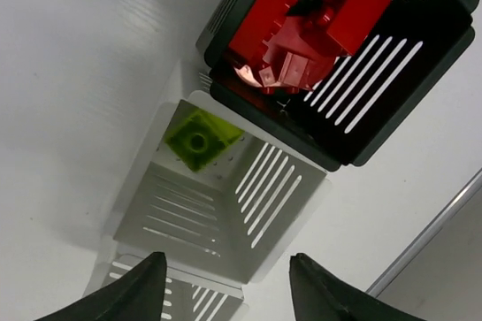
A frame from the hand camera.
does the white container near (222, 221) fall within 4.7 cm of gripper tips
Yes or no?
no
tcp to the black container near (423, 33) along the approach axis, how far
approx. 7.6 cm
lateral offset of the black container near (423, 33) from the gripper fingers?
right by 8.8 cm
